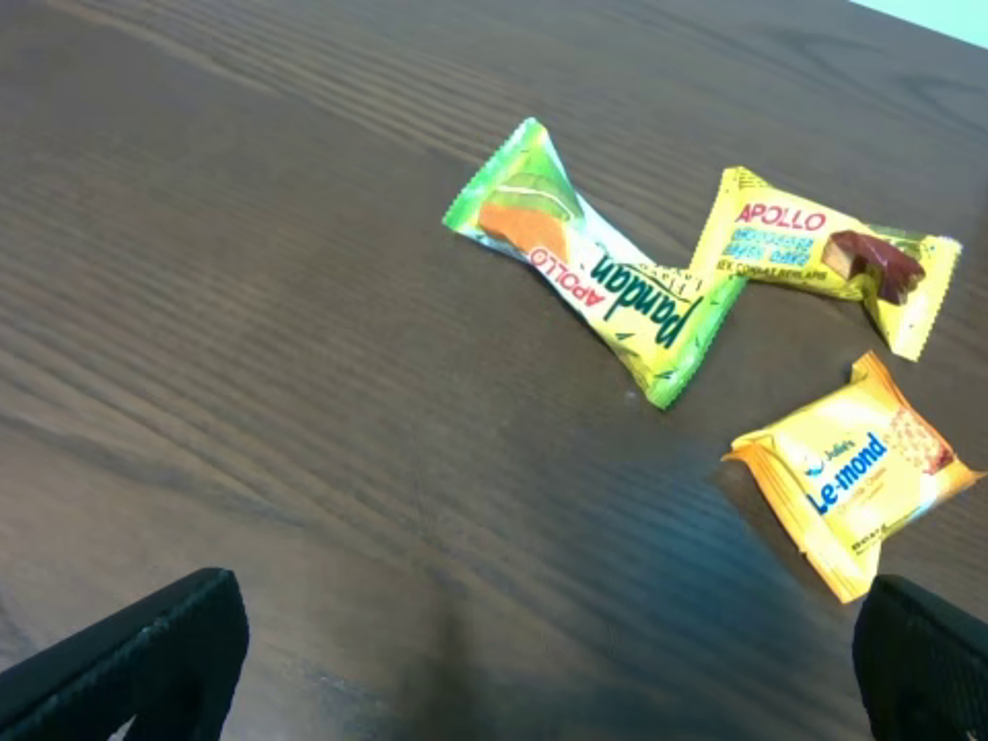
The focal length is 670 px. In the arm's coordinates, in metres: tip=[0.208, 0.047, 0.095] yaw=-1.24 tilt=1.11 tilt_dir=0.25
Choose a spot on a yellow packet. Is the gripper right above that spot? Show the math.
Yellow packet: at (855, 464)
Where the gripper would land: (476, 732)
Gap right in the image ≈ 0.116 m
Gap up in the image ≈ 0.079 m
Image right, in the arm's axes = (cos(yaw), sin(yaw)) = (cos(-1.24), sin(-1.24)) = (0.325, -0.946)
Image up, in the arm's axes = (-sin(yaw), cos(yaw)) = (0.946, 0.325)
Move = gap right · image right + gap up · image up = 0.116 · (0.325, -0.946) + 0.079 · (0.946, 0.325) = (0.112, -0.084) m
New position = tip + move = (0.208, 0.047) + (0.112, -0.084) = (0.320, -0.037) m
Length of the move = √(0.112² + (-0.084)²) = 0.140 m
Lined up (within 0.02 m)? 0.140 ≥ 0.02, so no
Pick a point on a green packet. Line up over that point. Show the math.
Green packet: at (653, 307)
Where the gripper would land: (476, 732)
Gap right in the image ≈ 0.050 m
Gap up in the image ≈ 0.134 m
Image right, in the arm's axes = (cos(yaw), sin(yaw)) = (cos(-1.24), sin(-1.24)) = (0.325, -0.946)
Image up, in the arm's axes = (-sin(yaw), cos(yaw)) = (0.946, 0.325)
Move = gap right · image right + gap up · image up = 0.050 · (0.325, -0.946) + 0.134 · (0.946, 0.325) = (0.143, -0.004) m
New position = tip + move = (0.208, 0.047) + (0.143, -0.004) = (0.351, 0.043) m
Length of the move = √(0.143² + (-0.004)²) = 0.143 m
Lined up already (within 0.02 m)? 0.143 ≥ 0.02, so no
